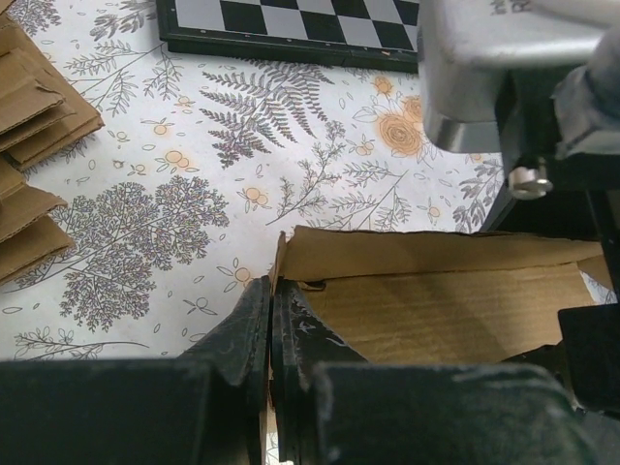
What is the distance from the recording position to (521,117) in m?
0.065

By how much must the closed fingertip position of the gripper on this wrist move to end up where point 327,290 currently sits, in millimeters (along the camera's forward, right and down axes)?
(16, 18, 2)

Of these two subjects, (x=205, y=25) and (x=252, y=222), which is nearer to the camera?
(x=252, y=222)

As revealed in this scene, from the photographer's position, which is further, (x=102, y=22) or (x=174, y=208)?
(x=102, y=22)

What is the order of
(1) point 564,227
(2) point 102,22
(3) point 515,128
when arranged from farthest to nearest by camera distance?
1. (2) point 102,22
2. (1) point 564,227
3. (3) point 515,128

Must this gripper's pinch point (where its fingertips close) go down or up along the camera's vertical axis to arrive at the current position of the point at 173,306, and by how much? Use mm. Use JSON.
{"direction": "down", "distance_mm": 23}

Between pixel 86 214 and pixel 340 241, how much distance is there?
0.180 meters

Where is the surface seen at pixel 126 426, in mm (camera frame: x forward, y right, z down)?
(29, -13, 14)

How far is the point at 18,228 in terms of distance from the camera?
0.570 ft

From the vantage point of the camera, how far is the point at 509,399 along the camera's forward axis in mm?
32

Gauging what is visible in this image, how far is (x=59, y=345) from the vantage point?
0.210 meters

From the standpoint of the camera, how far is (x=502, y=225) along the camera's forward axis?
0.179 metres

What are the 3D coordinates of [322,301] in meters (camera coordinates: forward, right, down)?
(0.162, 0.004, 0.027)

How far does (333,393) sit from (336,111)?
0.344m

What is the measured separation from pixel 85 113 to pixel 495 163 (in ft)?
1.129

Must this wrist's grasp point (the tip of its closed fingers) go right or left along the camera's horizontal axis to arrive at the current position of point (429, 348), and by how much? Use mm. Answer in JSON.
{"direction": "right", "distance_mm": 60}

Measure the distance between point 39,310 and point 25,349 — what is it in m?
0.021

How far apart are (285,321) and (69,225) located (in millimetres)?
197

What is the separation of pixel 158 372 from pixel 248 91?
0.327 meters

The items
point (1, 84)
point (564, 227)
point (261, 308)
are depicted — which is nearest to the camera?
point (261, 308)

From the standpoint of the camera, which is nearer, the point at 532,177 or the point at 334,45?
the point at 532,177

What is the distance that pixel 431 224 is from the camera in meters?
0.337

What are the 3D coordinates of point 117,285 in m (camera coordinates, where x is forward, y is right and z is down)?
(0.233, -0.111, 0.031)

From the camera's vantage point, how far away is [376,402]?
3.1cm

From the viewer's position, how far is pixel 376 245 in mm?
149

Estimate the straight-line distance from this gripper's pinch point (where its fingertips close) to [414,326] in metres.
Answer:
0.062

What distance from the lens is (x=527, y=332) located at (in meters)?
0.186
